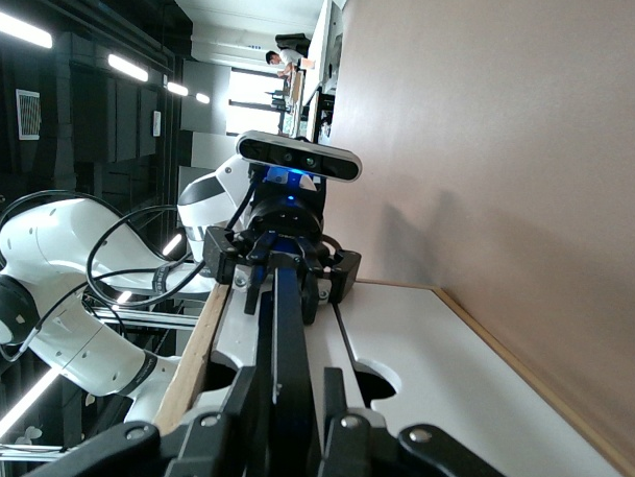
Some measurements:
Operator: What's the depth of the surface at (484, 342) in this frame?
A) 275 mm
B) 450 mm
C) 102 mm
D) 168 mm
Robot: A
Operator: What's the distance to the surface at (385, 80) from the camera position?
A) 1740 mm
B) 1087 mm
C) 679 mm
Robot: C
Operator: Along the viewing direction, how far away is the surface at (407, 143)?
A) 533 mm
B) 362 mm
Robot: A
